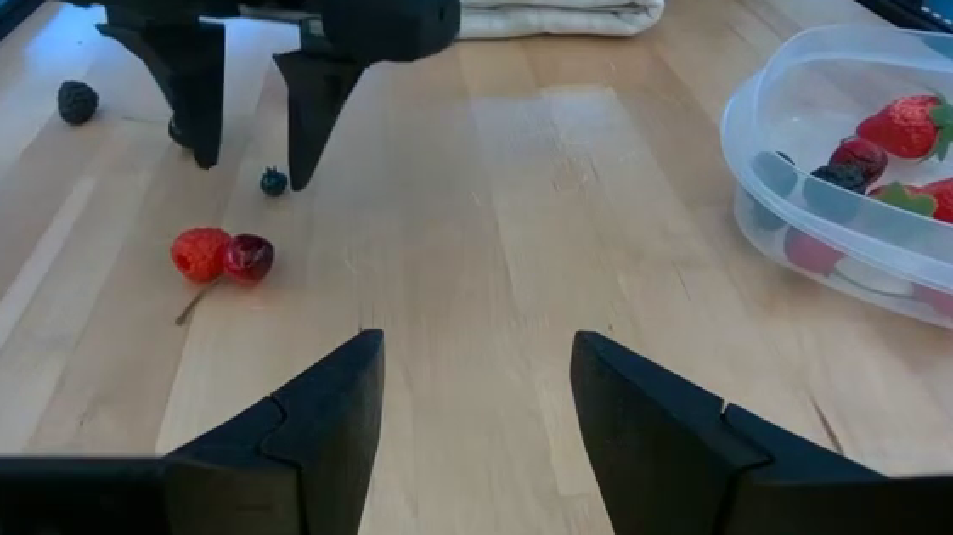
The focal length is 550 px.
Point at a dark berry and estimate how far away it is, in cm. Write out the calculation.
Pixel: (77, 97)
Endpoints: (78, 82), (78, 124)
Apparent span = 124 - 82 = 42 px
Real span: about 2.7 cm
Distance = focal length * real span / apparent span = 550 * 2.7 / 42 = 35.4 cm
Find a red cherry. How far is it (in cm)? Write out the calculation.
Pixel: (250, 252)
Endpoints: (227, 245), (269, 271)
Apparent span = sqrt((269 - 227)^2 + (271 - 245)^2) = 49 px
Real span: about 2.2 cm
Distance = focal length * real span / apparent span = 550 * 2.2 / 49 = 24.7 cm
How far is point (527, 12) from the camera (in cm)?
39.9
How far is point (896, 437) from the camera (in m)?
0.19
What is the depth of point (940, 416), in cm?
19.1
